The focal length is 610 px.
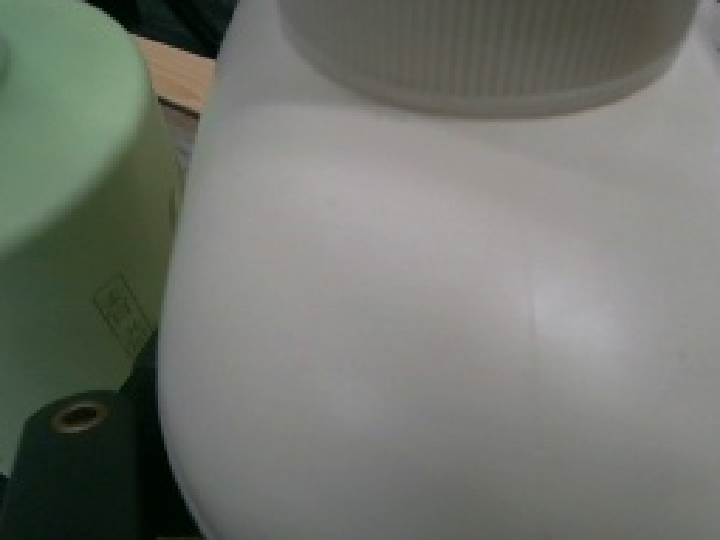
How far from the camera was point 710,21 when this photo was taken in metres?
1.482

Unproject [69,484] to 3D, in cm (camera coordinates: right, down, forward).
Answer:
(-3.2, 2.4, 6.8)

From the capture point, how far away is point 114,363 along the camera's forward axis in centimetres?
12.9

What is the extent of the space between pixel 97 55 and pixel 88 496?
0.274 ft

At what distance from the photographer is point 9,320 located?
105 millimetres

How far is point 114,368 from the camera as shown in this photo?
0.130m

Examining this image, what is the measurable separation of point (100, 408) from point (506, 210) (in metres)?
0.058

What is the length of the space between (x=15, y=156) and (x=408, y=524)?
8.6 cm

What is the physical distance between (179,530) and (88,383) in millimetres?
57

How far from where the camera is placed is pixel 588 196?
0.204 ft

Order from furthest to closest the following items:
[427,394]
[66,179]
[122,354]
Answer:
[122,354]
[66,179]
[427,394]

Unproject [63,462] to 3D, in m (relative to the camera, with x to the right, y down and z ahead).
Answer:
(-0.034, 0.022, 0.071)

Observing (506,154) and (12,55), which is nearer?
(506,154)

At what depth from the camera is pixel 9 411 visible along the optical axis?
0.125 metres

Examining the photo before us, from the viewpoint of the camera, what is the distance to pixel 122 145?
0.107 meters

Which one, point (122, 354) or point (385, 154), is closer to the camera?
point (385, 154)

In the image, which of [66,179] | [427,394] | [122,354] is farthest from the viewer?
[122,354]

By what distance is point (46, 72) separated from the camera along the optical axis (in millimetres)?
110

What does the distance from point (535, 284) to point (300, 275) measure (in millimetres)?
23

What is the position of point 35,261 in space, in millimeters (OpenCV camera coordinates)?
(-52, -1, 99)

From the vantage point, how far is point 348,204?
63 mm

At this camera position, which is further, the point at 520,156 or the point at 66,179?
the point at 66,179
